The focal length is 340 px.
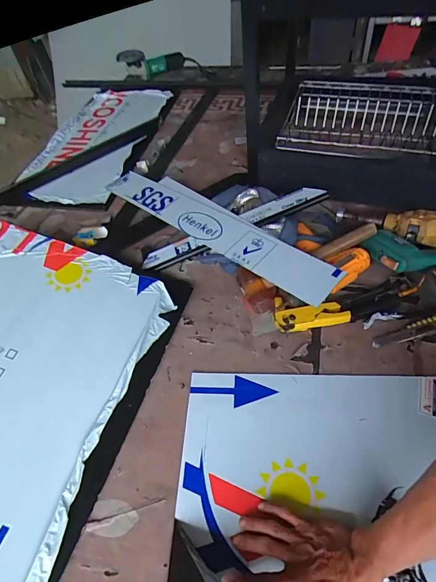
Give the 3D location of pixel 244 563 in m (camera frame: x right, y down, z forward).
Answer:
(0.034, 0.346, 0.437)

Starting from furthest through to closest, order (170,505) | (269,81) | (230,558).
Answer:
1. (269,81)
2. (170,505)
3. (230,558)

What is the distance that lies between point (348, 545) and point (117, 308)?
51.9cm

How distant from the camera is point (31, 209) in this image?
0.944 metres

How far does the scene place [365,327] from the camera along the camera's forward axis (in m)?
0.624

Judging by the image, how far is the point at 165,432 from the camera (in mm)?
549

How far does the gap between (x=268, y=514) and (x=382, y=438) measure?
201 mm

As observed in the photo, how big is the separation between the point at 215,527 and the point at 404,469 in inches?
10.81

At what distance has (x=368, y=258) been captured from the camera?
67.5cm

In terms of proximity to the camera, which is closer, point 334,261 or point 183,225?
point 334,261

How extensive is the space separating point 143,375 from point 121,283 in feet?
0.655

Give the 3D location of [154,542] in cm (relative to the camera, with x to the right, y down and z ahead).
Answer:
(-8.6, 34.0, 46.4)

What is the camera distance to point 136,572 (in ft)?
1.467

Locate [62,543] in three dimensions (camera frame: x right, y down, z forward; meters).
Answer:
(-0.210, 0.340, 0.463)

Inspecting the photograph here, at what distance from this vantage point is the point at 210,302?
2.303 feet

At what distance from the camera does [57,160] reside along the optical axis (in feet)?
3.557

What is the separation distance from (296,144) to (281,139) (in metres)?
0.043

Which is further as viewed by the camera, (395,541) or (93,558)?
(93,558)

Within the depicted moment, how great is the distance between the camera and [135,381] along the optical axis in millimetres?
599

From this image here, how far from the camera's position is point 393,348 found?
1.955ft

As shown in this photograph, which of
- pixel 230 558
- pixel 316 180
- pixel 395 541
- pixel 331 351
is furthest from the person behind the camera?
pixel 316 180

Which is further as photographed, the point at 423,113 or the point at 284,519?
the point at 423,113

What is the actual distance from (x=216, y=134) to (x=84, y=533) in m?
1.083
